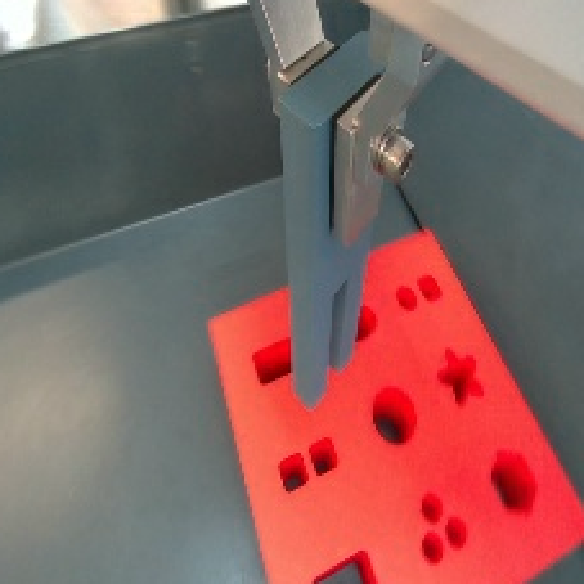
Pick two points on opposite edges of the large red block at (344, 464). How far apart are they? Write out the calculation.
True span ≈ 22.7 cm
Endpoints: (249, 505), (517, 392)
Span in the image = √((517 − 249)² + (505 − 392)²) = 291 px
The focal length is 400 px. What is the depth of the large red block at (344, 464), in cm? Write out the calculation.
Distance = focal length × true span ÷ span in the image = 400 × 22.7 ÷ 291 = 31.2 cm
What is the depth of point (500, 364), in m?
0.344
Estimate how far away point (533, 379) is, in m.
0.368
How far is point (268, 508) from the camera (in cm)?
28.4
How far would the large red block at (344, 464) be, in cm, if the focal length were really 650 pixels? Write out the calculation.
Distance = focal length × true span ÷ span in the image = 650 × 22.7 ÷ 291 = 50.7 cm
